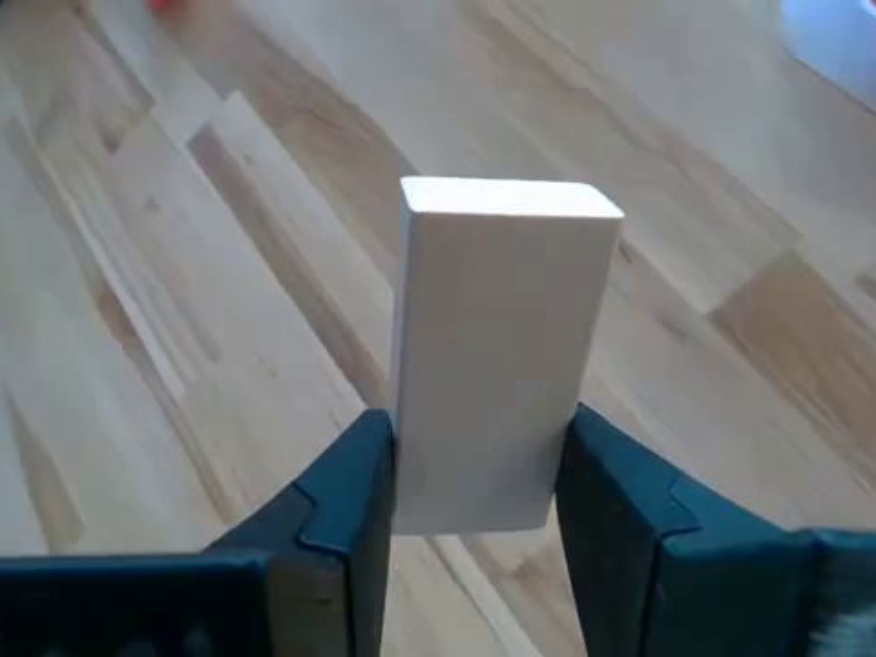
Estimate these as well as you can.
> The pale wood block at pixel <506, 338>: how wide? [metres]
0.032 m.
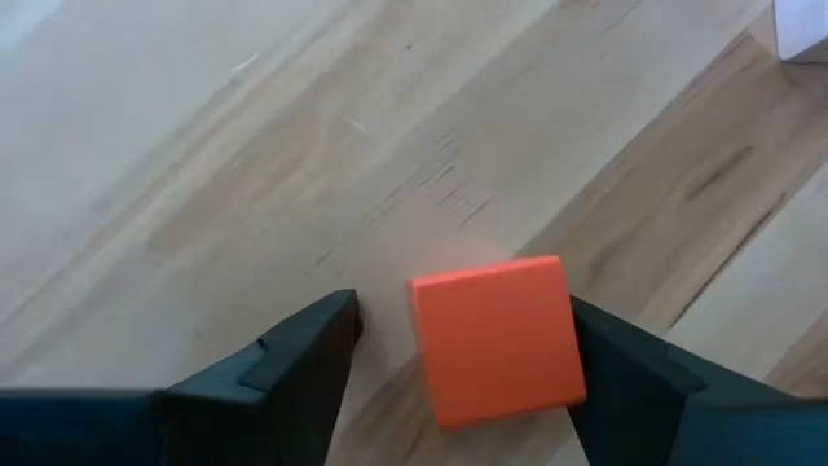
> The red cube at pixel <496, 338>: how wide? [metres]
0.029 m.
